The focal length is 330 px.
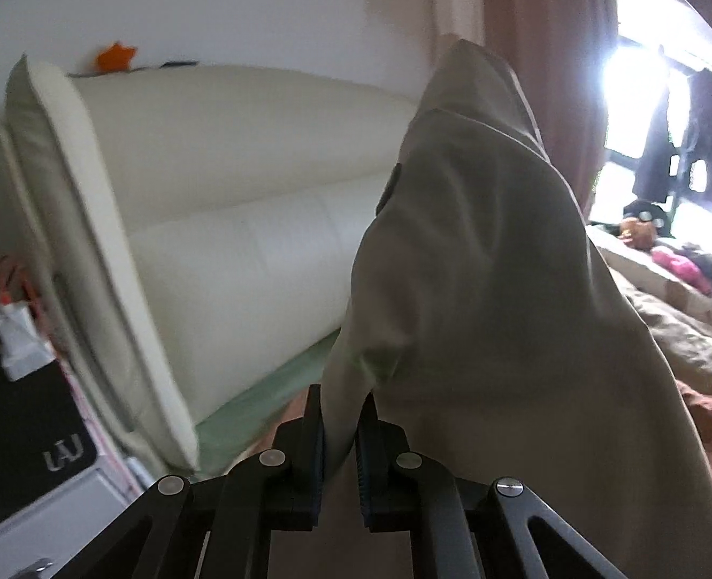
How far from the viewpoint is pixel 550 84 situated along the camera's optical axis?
3.643 ft

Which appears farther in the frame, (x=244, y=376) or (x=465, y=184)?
(x=244, y=376)

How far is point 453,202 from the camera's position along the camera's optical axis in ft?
0.438

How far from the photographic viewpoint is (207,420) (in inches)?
21.14

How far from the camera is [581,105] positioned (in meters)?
1.072

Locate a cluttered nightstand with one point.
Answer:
(4, 343)

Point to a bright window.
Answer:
(657, 97)

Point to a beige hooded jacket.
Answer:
(485, 302)

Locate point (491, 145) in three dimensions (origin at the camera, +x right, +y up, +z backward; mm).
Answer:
(64, 68, -136)

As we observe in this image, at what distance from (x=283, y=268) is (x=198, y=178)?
0.826ft

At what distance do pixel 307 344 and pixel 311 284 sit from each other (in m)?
0.140

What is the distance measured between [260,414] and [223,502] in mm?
565

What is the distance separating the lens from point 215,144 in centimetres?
48.2

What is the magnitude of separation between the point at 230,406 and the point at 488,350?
56.6 cm

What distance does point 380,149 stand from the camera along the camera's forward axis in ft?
2.934

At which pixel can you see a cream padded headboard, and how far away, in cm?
(228, 236), 53.8 cm

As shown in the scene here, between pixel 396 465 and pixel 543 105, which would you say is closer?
pixel 396 465

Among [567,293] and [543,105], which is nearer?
[567,293]

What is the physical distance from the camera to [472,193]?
0.137m

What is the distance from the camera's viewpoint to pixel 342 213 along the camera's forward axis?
2.574ft

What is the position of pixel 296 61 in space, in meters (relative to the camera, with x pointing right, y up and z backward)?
(-0.119, 0.490, -0.578)
